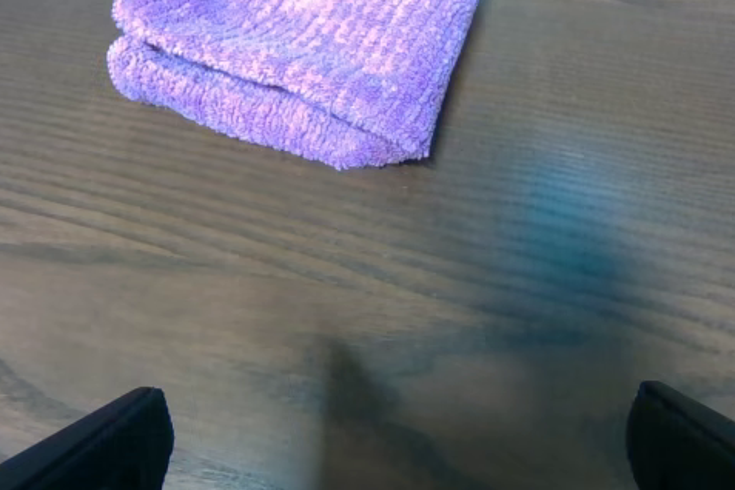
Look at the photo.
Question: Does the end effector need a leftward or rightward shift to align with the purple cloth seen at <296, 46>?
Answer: Looks like left.

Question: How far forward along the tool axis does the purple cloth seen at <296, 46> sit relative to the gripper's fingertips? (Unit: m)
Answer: 0.15 m in the pointing direction.

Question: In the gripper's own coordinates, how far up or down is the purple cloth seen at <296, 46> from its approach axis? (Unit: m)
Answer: Shift 0.05 m up to line up.

